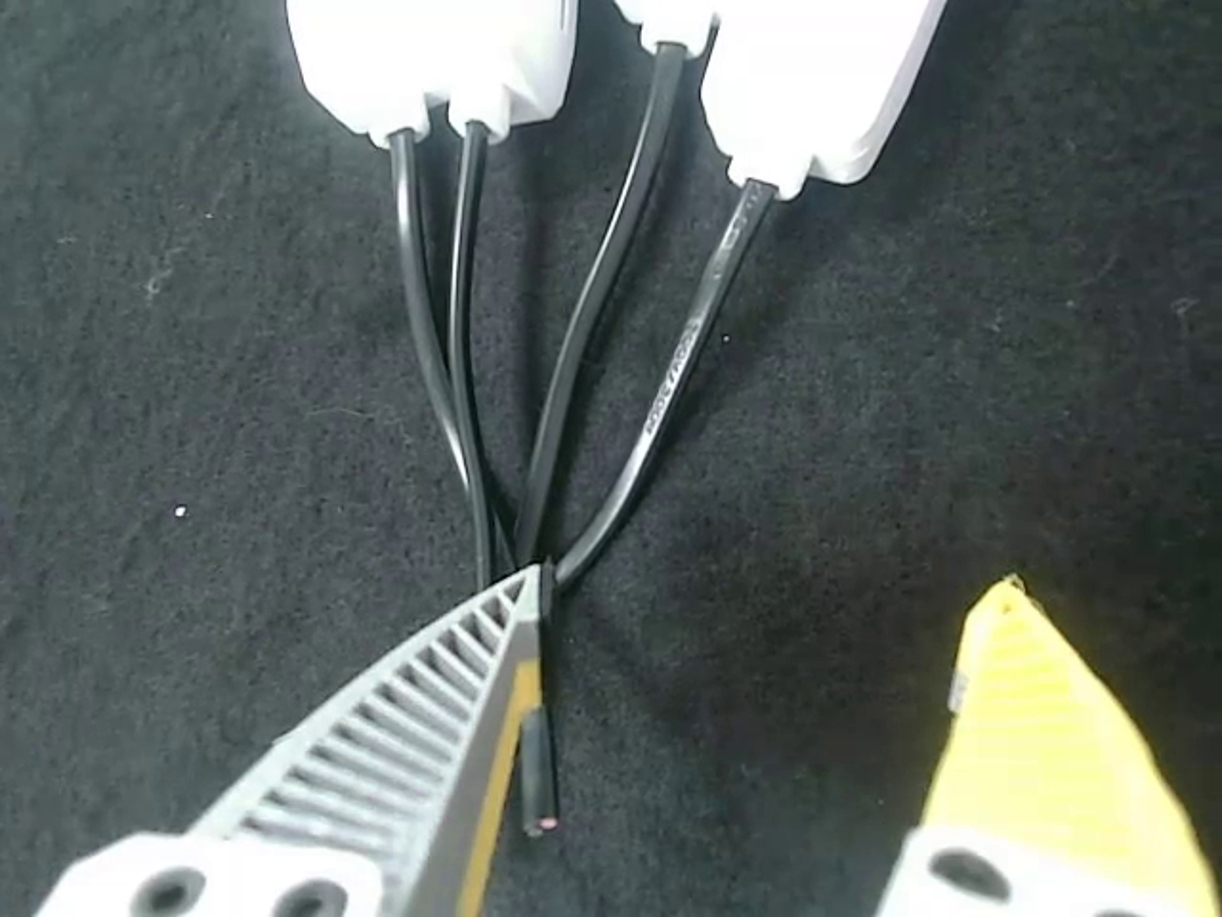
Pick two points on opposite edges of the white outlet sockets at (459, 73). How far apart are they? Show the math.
Actual size ~ 5.2 cm
Edge pixels: (302, 73), (569, 73)
Size in the image = 569 - 302 = 267 px
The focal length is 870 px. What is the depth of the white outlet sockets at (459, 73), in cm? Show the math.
Distance from the camera = focal length * actual size / size in the image = 870 * 5.2 / 267 = 16.9 cm
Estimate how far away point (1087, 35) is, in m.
0.14
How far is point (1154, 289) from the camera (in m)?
0.13
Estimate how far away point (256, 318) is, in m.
0.18
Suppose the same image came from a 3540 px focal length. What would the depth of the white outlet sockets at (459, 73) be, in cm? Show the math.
Distance from the camera = focal length * actual size / size in the image = 3540 * 5.2 / 267 = 68.9 cm
